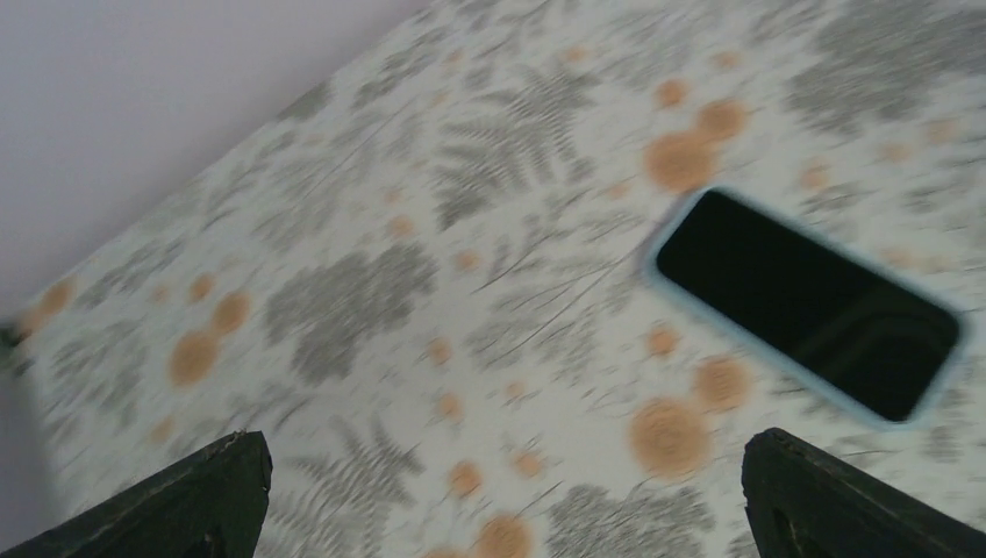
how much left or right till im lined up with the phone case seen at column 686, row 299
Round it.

Right 4 in.

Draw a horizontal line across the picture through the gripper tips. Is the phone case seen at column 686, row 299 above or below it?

Above.

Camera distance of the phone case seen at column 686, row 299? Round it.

About 11 in.

